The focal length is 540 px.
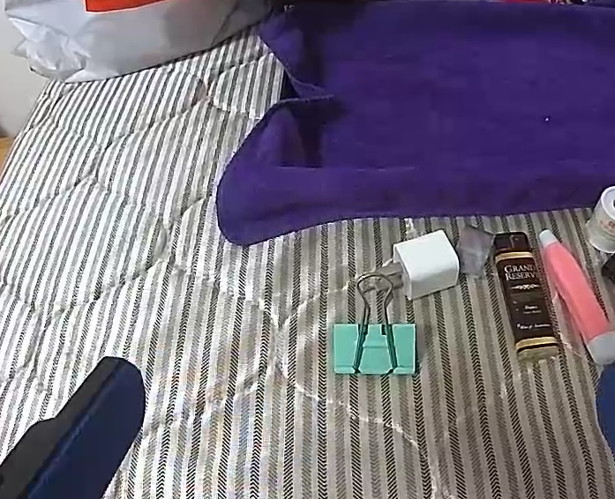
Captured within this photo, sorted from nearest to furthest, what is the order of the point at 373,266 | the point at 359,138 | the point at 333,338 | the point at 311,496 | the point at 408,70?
the point at 311,496 → the point at 333,338 → the point at 373,266 → the point at 359,138 → the point at 408,70

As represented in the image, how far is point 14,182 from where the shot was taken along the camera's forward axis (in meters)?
0.390

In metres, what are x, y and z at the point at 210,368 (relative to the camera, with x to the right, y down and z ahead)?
(-0.052, 0.064, 0.283)

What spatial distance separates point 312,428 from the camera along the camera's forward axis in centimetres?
25.7

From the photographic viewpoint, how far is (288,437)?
256mm

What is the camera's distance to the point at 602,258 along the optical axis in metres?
0.293

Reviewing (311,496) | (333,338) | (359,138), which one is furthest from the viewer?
(359,138)

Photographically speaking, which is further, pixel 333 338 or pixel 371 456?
pixel 333 338

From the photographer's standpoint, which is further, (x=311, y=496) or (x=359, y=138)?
(x=359, y=138)

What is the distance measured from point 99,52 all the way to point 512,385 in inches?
16.17

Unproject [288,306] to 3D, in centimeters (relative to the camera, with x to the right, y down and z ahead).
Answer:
(-1.1, 3.2, 30.1)

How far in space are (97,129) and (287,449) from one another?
0.302 metres

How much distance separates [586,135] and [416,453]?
25.8 cm

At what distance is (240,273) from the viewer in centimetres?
31.8

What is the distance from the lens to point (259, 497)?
238mm

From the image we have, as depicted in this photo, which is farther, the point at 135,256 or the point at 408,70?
the point at 408,70

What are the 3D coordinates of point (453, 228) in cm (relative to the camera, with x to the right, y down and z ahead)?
(8.7, -1.2, 31.8)

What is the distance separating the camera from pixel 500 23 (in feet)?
1.361

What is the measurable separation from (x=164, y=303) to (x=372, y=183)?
0.139 meters

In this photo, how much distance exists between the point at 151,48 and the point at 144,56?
0.011m

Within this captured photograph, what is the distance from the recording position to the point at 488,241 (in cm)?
30.9

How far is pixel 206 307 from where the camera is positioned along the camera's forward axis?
30.6 cm
